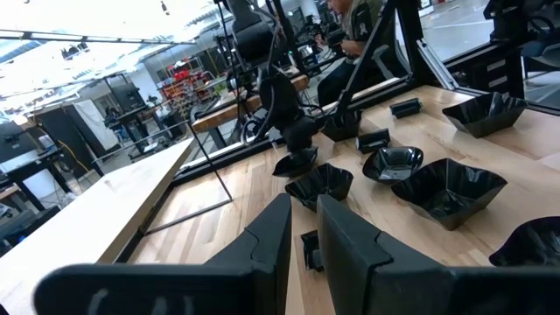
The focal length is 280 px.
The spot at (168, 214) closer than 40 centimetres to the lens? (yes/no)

No.

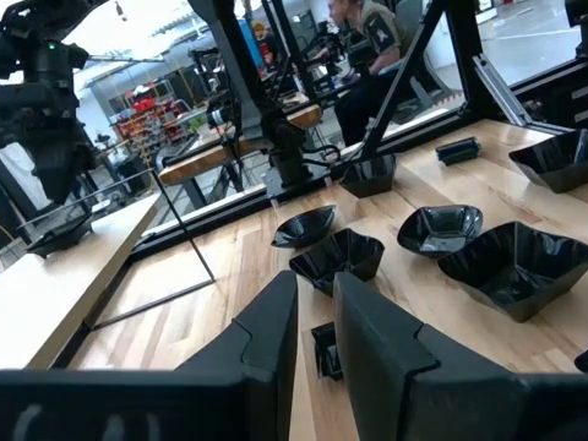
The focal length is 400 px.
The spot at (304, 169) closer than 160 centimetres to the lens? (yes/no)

Yes.

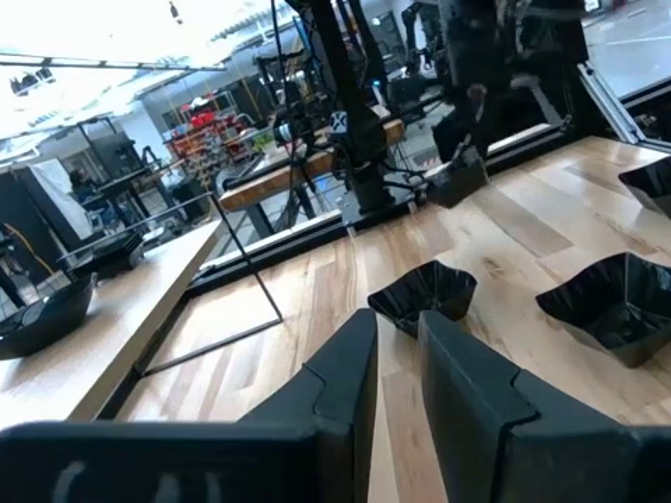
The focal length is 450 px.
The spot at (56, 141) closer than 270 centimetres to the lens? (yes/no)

No.

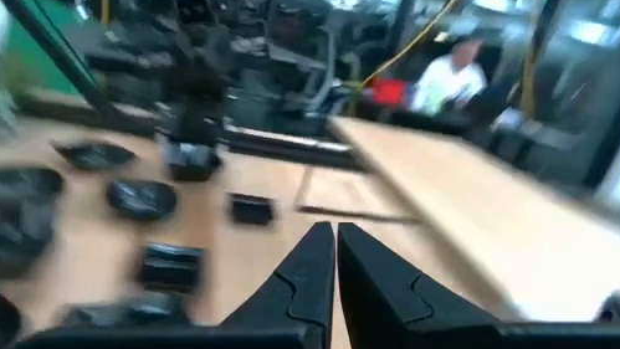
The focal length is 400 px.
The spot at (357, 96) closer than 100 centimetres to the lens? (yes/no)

No.

